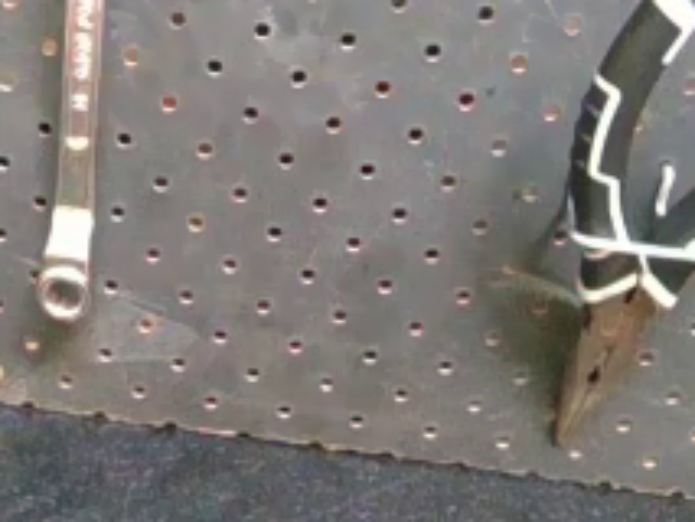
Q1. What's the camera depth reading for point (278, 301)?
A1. 357 millimeters.

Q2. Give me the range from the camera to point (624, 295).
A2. 336 millimeters.

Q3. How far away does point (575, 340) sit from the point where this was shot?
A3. 369 millimeters.

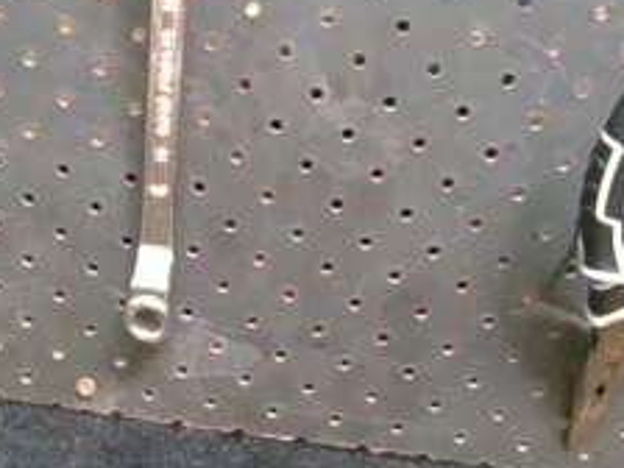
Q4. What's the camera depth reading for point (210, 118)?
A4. 330 millimeters.

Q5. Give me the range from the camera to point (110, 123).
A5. 330 millimeters.

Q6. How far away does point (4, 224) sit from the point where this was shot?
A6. 345 millimeters.

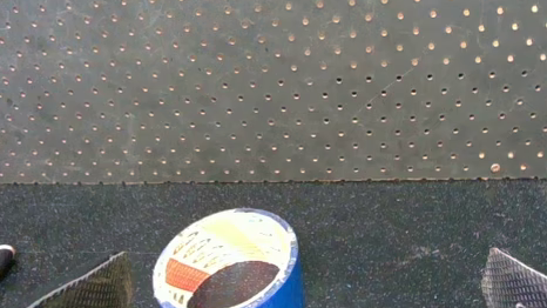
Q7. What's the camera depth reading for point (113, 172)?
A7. 422 millimeters.

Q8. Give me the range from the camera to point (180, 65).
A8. 347 millimeters.

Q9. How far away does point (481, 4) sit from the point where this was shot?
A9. 272 millimeters.

